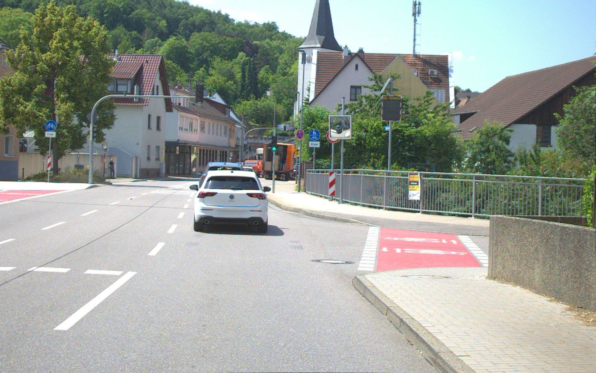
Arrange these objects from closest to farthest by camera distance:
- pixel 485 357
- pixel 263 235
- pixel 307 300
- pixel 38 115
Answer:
pixel 485 357, pixel 307 300, pixel 263 235, pixel 38 115

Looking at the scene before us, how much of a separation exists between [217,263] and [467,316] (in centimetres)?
737

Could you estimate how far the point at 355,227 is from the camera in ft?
92.3

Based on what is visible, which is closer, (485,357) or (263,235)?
(485,357)

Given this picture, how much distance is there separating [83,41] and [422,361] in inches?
2325

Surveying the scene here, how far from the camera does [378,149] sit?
199 ft

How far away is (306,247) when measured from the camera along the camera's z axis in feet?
69.8

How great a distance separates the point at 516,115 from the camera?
240 feet

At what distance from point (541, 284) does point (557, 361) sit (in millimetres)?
4902

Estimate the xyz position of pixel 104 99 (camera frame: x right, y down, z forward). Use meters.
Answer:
(-11.65, -5.01, 64.75)

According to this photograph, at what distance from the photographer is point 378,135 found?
61210 mm

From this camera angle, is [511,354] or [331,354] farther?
[331,354]

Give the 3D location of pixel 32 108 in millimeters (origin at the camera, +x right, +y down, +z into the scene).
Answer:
(-15294, -4250, 61695)

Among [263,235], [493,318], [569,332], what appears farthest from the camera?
[263,235]

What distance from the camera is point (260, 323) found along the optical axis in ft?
34.6

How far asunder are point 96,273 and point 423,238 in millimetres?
12271

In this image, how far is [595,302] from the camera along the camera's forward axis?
10831mm

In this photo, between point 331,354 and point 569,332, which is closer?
point 331,354

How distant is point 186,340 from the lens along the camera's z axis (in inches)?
371

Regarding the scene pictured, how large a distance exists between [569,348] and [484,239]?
687 inches

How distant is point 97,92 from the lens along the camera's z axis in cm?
6503

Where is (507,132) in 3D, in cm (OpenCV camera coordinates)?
(1243, -294, 6239)

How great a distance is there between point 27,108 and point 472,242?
1702 inches
